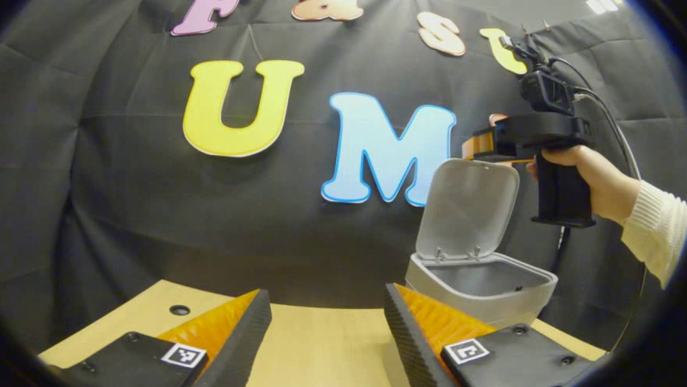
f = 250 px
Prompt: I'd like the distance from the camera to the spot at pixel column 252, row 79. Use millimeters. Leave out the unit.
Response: 613

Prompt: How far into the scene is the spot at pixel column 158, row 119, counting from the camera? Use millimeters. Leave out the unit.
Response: 540

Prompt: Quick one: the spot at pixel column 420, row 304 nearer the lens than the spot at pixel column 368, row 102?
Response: yep

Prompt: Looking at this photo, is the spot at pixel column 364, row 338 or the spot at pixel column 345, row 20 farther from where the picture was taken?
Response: spot at pixel column 345, row 20

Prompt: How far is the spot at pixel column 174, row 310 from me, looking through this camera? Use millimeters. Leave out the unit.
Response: 454

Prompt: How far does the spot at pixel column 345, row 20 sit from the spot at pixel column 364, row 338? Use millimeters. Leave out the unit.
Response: 1093

